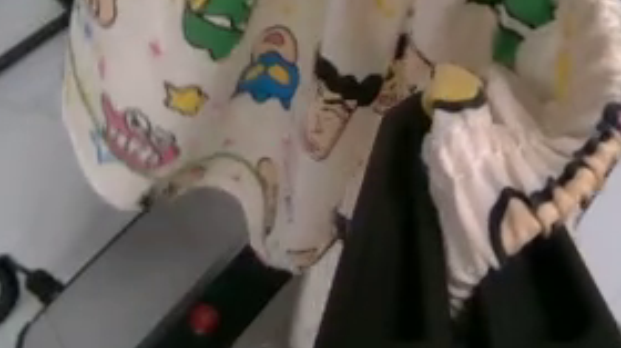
How far away from the viewer does the spot at pixel (78,244) sit, in inches? Digits only.
38.8
How far are the spot at pixel (78,244) and the spot at pixel (176,247) from each other, in inches? Digits only.
11.5
camera distance: the spot at pixel (69,309) less than the spot at pixel (52,247)?
yes
How far does the camera sit from the spot at pixel (72,262), in inches? Digits only.
38.3
Give the depth of the spot at pixel (176,247) relative to the camera. (in inches) Digits only.
29.4
Kindly provide the distance between the spot at pixel (69,309) and the spot at pixel (52,247). (in inches) Digits only.
11.7
